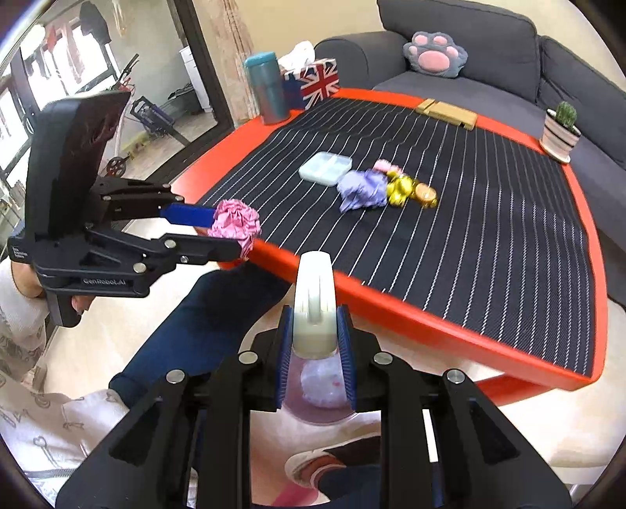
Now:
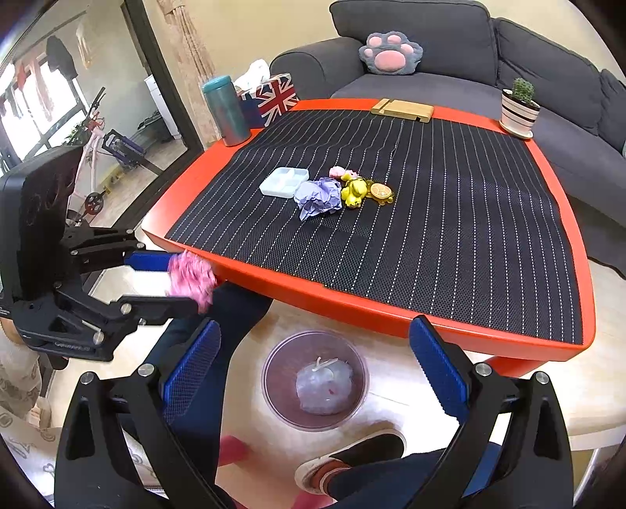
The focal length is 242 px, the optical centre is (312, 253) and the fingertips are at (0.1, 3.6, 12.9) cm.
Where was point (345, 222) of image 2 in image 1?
[386, 220]
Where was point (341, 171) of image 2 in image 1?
[387, 166]
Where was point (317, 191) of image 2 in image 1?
[364, 183]
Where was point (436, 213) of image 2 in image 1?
[477, 224]
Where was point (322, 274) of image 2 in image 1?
[361, 271]
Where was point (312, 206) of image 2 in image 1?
[355, 198]
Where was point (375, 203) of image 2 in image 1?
[417, 205]
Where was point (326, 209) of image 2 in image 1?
[370, 203]
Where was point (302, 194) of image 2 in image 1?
[347, 183]
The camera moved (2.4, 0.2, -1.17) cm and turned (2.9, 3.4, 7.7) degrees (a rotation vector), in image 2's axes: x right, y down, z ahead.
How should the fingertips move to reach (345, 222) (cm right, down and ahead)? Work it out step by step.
In image 1: (386, 220)
Lens distortion: too large to triangulate
Depth ~ 27.1 cm
Right of the camera = (x - centre x) * depth / focal length = (345 - 312) * 27.1 / 242 = 3.7 cm
Down from the camera = (y - centre y) * depth / focal length = (222 - 253) * 27.1 / 242 = -3.5 cm
From the fingertips = (right, down, depth) - fingertips = (3.7, -3.5, 27.1) - (0.1, 3.6, 12.9) = (3.6, -7.1, 14.2) cm
Would the fingertips close on that exact spot? no
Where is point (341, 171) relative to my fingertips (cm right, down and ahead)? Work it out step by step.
In image 1: (387, 166)
Lens distortion: too large to triangulate
Depth ~ 30.0 cm
Right of the camera ~ 3.7 cm
Down from the camera ~ -10.7 cm
From the fingertips = (right, down, depth) - fingertips = (3.7, -10.7, 30.0) - (0.1, 3.6, 12.9) = (3.6, -14.3, 17.1) cm
Would the fingertips close on that exact spot? no
